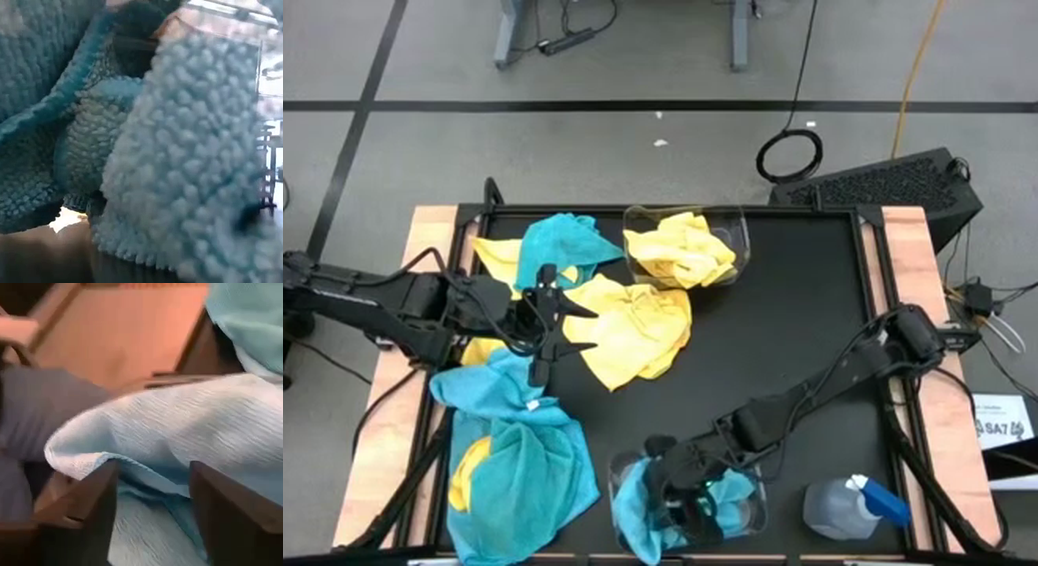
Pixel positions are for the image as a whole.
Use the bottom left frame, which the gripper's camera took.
the turquoise cloth located at 224,432 side-to-side offset from the fingertips	33 mm right
Wrist camera up/down from the tool axis toward the turquoise cloth located at 224,432	up
the turquoise cloth located at 224,432 forward separation from the fingertips along the gripper's pointing direction	16 mm
